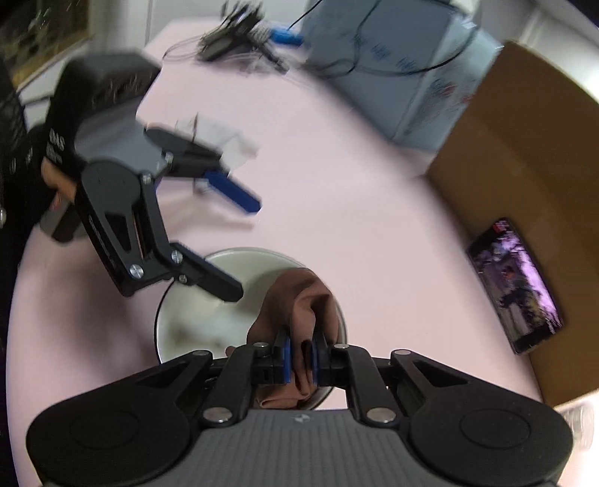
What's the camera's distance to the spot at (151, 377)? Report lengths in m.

That's 0.068 m.

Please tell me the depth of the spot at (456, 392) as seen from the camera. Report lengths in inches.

2.4 in, roughly.

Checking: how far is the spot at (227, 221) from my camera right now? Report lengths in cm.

Somewhere near 28.1 cm.

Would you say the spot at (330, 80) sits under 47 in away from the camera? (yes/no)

yes

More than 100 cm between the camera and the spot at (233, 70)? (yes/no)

no

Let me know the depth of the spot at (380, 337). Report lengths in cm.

25.4 cm or so.

